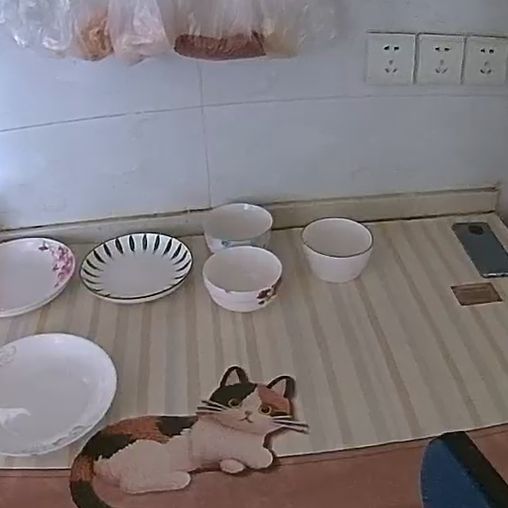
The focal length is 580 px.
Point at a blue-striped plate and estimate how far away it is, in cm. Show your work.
Location: (136, 265)
Opposite edges: (80, 277), (192, 259)
Apparent span = √((192 - 80)² + (277 - 259)²) = 113 px
Actual span ≈ 18.5 cm
Distance = focal length · actual span / apparent span = 580 · 18.5 / 113 = 95.0 cm
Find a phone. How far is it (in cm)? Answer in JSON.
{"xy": [486, 247], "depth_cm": 90.8}
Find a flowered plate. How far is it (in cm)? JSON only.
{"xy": [14, 276], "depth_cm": 94.3}
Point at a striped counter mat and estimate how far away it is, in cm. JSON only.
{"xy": [382, 372], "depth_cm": 71.1}
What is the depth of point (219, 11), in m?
0.71
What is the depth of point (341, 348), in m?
0.75
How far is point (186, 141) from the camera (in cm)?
90.8
